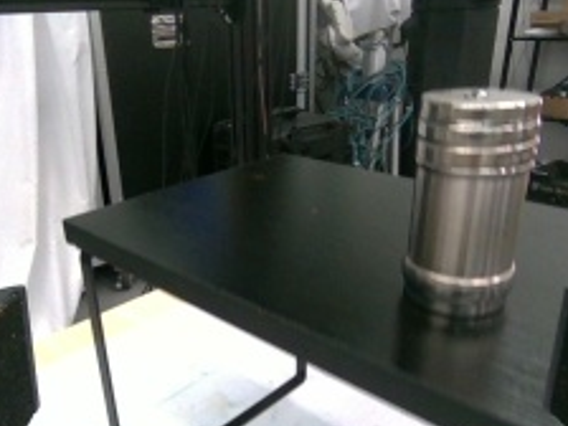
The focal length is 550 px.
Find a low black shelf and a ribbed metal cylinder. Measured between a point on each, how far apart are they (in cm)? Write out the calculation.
Low black shelf: at (272, 244), depth ≈ 28.0 cm
Ribbed metal cylinder: at (472, 201), depth ≈ 19.1 cm
Difference in the image plane ≈ 6.5 cm
Depth difference = 28.0 − 19.1 = 8.9 cm
Straight-line distance = √(difference in the image plane² + depth difference²) = √(6.5² + 8.9²) = 11.0 cm
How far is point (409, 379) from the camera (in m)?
0.178
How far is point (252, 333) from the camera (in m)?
0.231
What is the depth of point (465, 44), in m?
2.138
